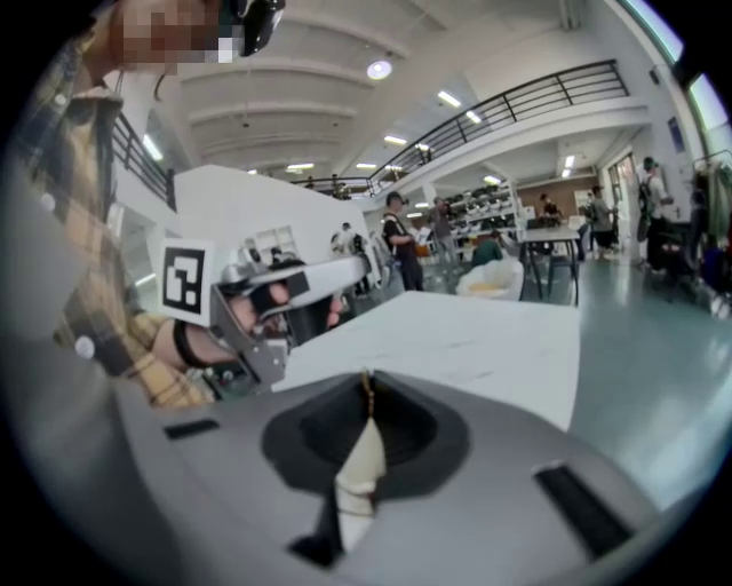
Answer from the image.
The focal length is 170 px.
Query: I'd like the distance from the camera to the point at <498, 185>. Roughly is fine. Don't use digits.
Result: Nine feet.
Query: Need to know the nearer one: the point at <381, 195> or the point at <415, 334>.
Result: The point at <415, 334>.
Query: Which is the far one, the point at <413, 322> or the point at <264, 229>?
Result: The point at <264, 229>.
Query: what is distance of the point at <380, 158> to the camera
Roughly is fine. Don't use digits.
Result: Twenty-three feet.
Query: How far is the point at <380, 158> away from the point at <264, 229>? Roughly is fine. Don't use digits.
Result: Twenty-three feet.
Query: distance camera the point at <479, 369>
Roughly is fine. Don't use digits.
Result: One foot.
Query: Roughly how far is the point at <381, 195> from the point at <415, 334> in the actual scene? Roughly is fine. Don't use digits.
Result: Twenty feet.
